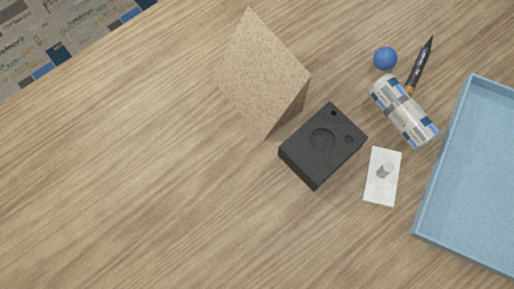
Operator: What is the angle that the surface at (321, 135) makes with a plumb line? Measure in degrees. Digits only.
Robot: 90
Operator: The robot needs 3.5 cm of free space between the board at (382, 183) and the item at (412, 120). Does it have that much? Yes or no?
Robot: No.
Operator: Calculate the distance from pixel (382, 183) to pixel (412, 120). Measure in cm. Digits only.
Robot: 11.3
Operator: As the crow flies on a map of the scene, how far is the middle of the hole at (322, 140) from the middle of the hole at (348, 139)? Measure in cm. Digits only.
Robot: 4.2
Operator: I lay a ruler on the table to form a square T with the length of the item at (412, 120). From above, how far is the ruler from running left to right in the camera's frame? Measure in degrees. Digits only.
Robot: 33
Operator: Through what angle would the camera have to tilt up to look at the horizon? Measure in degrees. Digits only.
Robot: 72
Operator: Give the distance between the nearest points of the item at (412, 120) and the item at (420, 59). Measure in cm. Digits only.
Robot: 0.8
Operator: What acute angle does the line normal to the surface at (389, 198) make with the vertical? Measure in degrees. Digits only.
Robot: 0
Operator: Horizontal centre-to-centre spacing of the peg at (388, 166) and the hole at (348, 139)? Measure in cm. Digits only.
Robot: 7.5
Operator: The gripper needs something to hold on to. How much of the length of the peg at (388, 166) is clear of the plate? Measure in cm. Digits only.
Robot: 4.3
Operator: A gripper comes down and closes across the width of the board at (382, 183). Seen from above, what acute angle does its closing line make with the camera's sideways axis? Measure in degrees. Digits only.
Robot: 15
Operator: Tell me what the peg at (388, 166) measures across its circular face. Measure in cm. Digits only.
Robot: 1.8
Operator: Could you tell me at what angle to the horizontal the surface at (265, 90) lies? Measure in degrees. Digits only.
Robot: 57
